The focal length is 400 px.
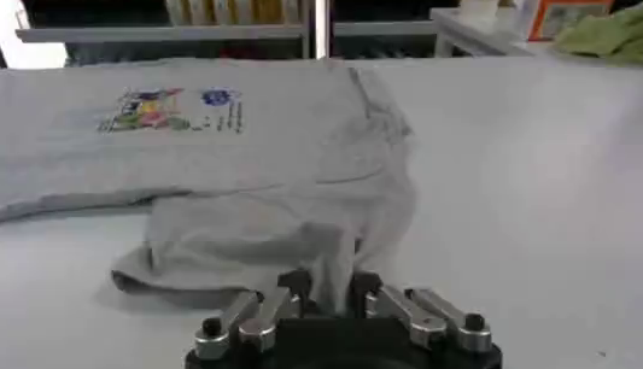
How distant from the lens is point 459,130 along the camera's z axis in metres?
0.356

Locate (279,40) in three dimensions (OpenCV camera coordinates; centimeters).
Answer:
(-14.4, -48.7, 137.2)

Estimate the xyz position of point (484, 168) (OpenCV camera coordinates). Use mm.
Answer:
(124, -12, 303)

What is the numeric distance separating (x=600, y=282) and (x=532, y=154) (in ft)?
0.451

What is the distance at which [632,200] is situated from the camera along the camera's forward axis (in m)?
0.274

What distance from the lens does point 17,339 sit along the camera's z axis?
177 mm

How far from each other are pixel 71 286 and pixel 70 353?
0.130 feet

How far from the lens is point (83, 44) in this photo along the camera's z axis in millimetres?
1298

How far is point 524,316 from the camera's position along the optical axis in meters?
0.193

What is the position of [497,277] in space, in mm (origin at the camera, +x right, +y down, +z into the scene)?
(95, 51, 214)

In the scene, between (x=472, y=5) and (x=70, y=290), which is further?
(x=472, y=5)

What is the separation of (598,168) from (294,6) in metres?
1.183

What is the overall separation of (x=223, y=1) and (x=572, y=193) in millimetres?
1240

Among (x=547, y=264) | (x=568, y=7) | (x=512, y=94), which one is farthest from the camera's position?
(x=568, y=7)

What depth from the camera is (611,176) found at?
0.981ft

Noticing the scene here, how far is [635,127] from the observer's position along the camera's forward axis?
14.74 inches

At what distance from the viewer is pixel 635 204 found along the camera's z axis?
27.1 cm

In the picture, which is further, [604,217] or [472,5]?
[472,5]

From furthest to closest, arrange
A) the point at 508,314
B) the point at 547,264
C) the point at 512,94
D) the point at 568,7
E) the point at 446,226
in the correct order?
1. the point at 568,7
2. the point at 512,94
3. the point at 446,226
4. the point at 547,264
5. the point at 508,314

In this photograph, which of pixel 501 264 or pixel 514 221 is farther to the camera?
pixel 514 221

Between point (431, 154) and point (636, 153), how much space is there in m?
0.175

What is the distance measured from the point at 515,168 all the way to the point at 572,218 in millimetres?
61

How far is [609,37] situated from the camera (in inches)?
25.31
